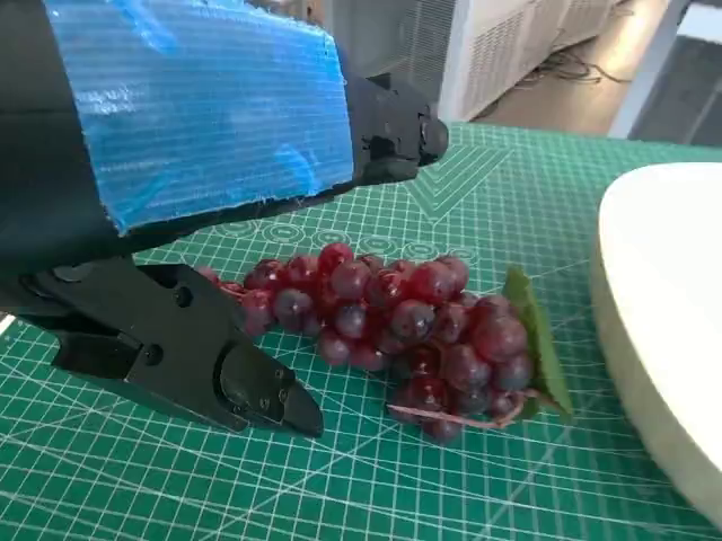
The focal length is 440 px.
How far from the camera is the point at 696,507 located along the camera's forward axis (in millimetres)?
180

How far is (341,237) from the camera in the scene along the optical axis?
0.983 feet

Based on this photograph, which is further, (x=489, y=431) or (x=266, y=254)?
(x=266, y=254)

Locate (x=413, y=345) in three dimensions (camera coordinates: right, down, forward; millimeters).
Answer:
(24, 32, 194)

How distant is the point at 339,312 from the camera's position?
202 millimetres

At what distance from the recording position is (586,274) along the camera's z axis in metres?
0.286

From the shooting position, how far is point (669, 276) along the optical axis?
10.79 inches

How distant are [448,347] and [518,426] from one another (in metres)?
0.060

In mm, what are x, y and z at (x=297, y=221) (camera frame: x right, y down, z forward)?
(-43, -36, 310)

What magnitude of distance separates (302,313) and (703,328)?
0.763ft

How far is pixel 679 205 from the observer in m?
0.277

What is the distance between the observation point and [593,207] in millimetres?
340

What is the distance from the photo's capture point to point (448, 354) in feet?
0.607

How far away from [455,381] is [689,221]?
21.3cm

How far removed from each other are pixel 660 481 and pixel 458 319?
11.9 centimetres

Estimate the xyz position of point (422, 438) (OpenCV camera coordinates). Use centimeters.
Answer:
(2.9, 7.5, 20.1)

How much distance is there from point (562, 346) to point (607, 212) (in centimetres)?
7.8

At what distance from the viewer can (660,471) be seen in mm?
199

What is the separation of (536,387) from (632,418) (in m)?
0.065
